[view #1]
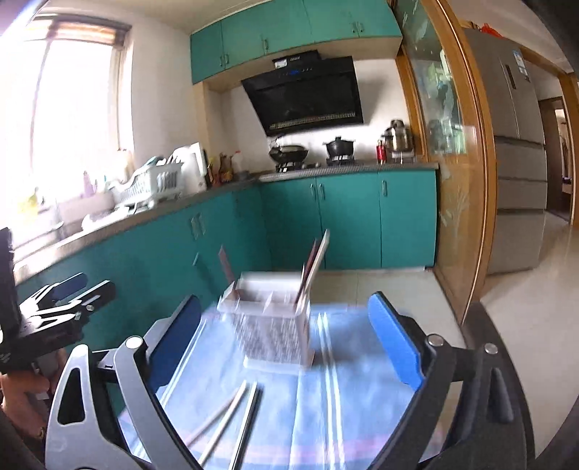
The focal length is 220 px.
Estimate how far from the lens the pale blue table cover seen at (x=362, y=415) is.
The camera's distance to the pale blue table cover seen at (x=362, y=415) comes out to 242mm.
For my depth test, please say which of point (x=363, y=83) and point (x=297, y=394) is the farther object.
Between point (x=297, y=394) and point (x=363, y=83), the one that lies farther from the camera is point (x=363, y=83).
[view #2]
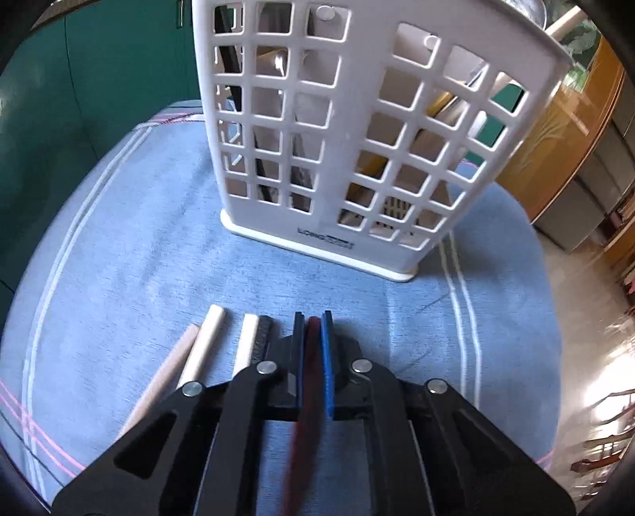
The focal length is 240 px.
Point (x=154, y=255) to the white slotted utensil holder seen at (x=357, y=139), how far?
As the crow flies, point (x=154, y=255) to the white slotted utensil holder seen at (x=357, y=139) is 138mm.
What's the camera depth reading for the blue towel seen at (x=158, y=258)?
From the lens, the blue towel seen at (x=158, y=258) is about 135mm away.
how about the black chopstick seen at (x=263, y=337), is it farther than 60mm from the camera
yes
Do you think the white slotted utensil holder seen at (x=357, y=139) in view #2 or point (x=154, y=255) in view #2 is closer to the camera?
When the white slotted utensil holder seen at (x=357, y=139) in view #2 and point (x=154, y=255) in view #2 are compared by distance to the camera, the closer is the white slotted utensil holder seen at (x=357, y=139) in view #2.
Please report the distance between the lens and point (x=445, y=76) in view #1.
The distance between the lens and point (x=445, y=76) in view #1 is 732mm.
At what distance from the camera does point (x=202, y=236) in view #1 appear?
In camera coordinates, point (x=202, y=236) in view #1 has a depth of 999mm.
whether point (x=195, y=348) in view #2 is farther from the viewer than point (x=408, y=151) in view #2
yes
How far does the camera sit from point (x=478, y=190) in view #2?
The estimated depth of point (x=478, y=190) in view #2 from the camera is 82mm.
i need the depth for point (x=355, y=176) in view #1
The camera's distance to point (x=355, y=176) in view #1 comes out to 1370mm.
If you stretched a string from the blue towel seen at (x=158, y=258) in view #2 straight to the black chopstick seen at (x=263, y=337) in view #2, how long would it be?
The straight-line distance between the blue towel seen at (x=158, y=258) in view #2 and the black chopstick seen at (x=263, y=337) in view #2 is 86mm.
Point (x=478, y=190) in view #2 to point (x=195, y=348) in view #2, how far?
Between point (x=478, y=190) in view #2 and point (x=195, y=348) in view #2, the distance is 152mm.
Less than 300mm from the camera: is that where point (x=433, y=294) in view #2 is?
yes
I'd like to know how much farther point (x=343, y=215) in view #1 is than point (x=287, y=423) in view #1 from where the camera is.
From the viewpoint, point (x=343, y=215) in view #1 is farther than point (x=287, y=423) in view #1 by approximately 1227mm.
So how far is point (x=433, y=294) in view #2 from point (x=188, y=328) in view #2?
Measured in 3D, the distance from point (x=433, y=294) in view #2 to point (x=188, y=328) in view #2 is 150mm.
